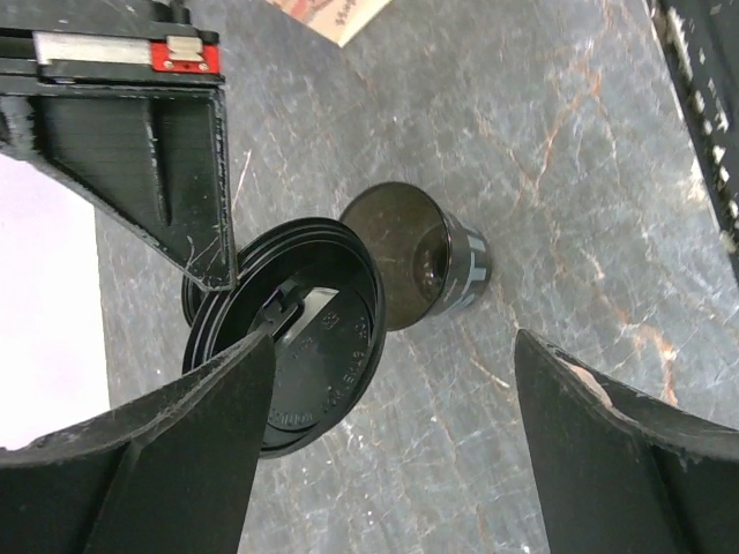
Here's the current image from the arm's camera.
<question>Give me the depth of the spot at [271, 271]. Measure in inches.</question>
<answer>8.4 inches</answer>
<question>depth from camera for the spot at [186, 405]
Measure in inches.</question>
<answer>3.6 inches</answer>
<question>What's the distance from my viewpoint to the spot at [185, 136], in inches?</question>
<answer>7.1 inches</answer>
